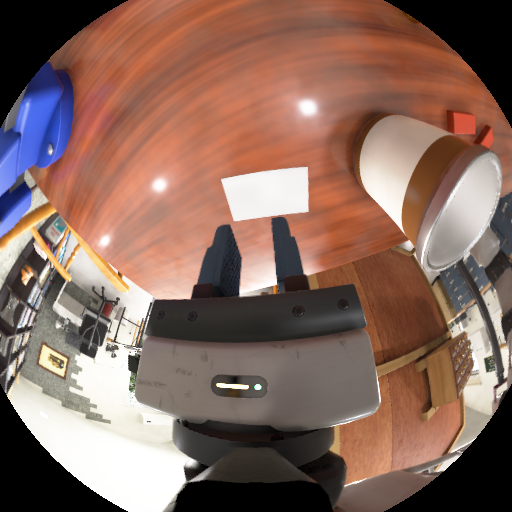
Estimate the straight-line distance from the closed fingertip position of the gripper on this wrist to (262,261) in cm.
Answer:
12.1

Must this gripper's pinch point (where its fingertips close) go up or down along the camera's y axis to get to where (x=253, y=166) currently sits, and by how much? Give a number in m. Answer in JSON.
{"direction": "up", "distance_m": 0.073}

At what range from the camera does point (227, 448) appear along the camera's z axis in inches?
0.98

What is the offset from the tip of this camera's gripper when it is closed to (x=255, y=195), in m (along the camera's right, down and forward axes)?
(0.000, -0.051, 0.041)

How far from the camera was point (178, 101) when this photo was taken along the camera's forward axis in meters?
0.096

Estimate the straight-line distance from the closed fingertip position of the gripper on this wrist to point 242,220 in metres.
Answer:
0.074

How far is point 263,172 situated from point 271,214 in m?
0.051

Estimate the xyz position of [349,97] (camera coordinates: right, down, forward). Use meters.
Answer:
(0.083, -0.140, 0.090)

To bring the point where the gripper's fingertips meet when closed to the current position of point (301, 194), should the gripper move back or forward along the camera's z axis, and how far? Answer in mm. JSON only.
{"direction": "forward", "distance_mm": 39}

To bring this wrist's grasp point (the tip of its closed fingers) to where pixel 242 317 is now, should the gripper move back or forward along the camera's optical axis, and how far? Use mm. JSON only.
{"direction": "back", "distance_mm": 68}

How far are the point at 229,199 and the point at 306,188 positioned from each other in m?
0.082

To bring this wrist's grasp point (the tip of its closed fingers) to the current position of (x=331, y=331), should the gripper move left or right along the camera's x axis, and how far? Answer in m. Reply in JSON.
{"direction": "right", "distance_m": 0.027}

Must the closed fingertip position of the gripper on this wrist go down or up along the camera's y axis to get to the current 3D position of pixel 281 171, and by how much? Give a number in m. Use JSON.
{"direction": "up", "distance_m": 0.070}

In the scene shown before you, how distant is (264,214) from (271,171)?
51mm

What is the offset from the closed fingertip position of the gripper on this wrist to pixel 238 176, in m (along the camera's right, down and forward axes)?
(-0.016, -0.066, 0.025)

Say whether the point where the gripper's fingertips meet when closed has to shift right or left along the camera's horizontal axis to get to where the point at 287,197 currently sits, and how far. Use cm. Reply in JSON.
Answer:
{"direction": "right", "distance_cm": 3.4}

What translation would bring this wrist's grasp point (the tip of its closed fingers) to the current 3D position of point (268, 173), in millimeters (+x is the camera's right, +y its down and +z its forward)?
(13, -68, 23)

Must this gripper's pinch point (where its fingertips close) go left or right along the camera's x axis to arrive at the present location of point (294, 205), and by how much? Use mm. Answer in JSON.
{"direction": "right", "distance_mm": 43}

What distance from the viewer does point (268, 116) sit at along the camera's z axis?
0.113 meters

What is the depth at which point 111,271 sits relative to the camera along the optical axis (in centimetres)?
51.7
